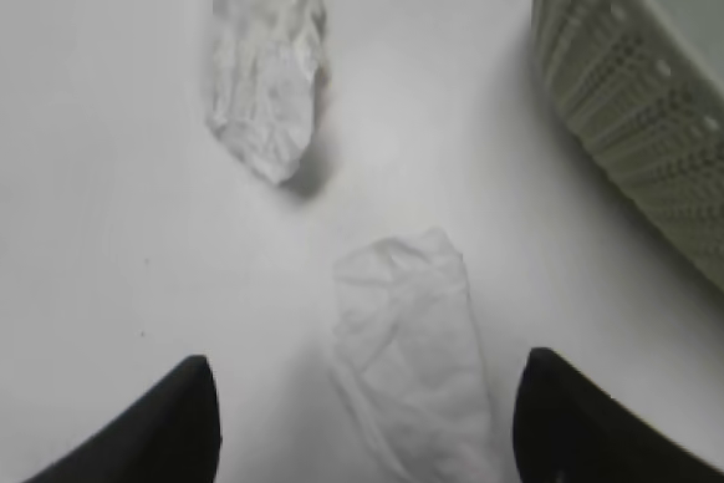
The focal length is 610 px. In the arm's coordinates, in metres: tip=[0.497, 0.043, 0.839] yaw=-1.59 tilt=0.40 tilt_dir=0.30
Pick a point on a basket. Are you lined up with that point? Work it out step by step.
Basket: at (661, 102)
Spot straight below the gripper: (392, 347)
Offset right in the picture ~ 0.052 m
Offset up in the picture ~ 0.056 m
Picture right, in the arm's axes = (cos(yaw), sin(yaw)) = (cos(-1.59), sin(-1.59)) = (-0.019, -1.000)
Picture up, in the arm's axes = (-sin(yaw), cos(yaw)) = (1.000, -0.019)
Move = offset right * picture right + offset up * picture up = 0.052 * (-0.019, -1.000) + 0.056 * (1.000, -0.019) = (0.055, -0.053) m
Target = tip + move = (0.497, 0.043) + (0.055, -0.053) = (0.552, -0.010) m
Distance to move = sqrt(0.055**2 + (-0.053)**2) = 0.076 m
Lined up (within 0.02 m)? 0.076 >= 0.02, so no
